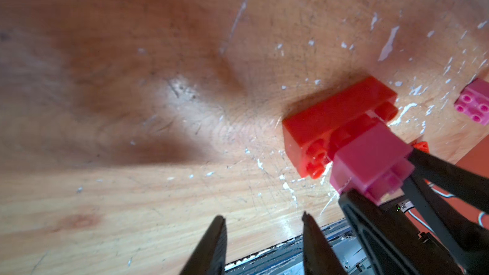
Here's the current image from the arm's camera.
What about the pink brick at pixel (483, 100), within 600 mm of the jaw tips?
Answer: yep
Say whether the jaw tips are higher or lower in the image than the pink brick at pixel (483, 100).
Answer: lower
